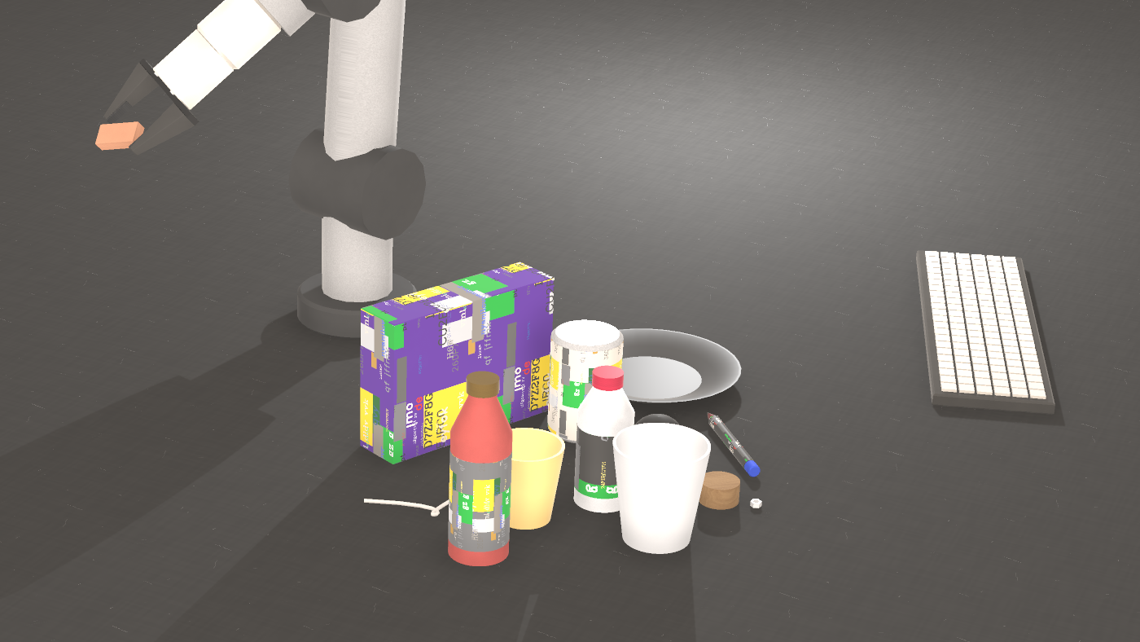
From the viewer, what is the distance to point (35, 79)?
3.379 meters

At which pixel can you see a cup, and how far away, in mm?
(659, 484), 2072 mm

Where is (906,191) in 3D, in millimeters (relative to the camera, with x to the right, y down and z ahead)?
(457, -176, 3074)

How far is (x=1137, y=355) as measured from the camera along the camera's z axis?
2.586 m

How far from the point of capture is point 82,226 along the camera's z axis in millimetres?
2831

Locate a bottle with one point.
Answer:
(598,440)

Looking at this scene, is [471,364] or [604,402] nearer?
[604,402]

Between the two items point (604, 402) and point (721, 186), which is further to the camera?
point (721, 186)

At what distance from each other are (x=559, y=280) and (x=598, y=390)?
0.587 meters

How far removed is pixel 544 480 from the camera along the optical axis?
2122mm

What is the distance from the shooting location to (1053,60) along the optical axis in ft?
12.098

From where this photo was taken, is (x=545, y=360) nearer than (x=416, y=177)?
Yes

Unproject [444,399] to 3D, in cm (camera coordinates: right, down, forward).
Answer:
(-12.7, 7.9, 227.8)

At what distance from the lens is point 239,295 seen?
8.679ft

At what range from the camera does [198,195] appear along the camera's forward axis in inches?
116.03

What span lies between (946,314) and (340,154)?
0.726 meters

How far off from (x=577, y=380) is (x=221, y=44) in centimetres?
48.5

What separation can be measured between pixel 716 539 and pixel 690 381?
0.349 meters

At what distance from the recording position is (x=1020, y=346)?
2.555 metres
